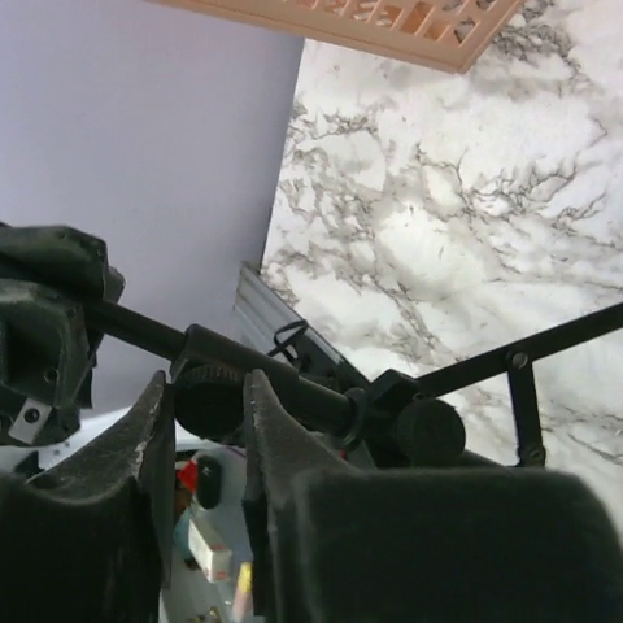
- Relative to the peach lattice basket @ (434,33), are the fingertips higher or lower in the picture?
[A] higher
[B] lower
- [B] lower
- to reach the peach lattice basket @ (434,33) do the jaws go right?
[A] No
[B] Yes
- [B] Yes
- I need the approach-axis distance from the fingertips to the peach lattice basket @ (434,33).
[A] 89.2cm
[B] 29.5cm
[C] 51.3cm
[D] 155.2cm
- [B] 29.5cm
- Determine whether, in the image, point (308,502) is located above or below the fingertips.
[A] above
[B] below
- [B] below
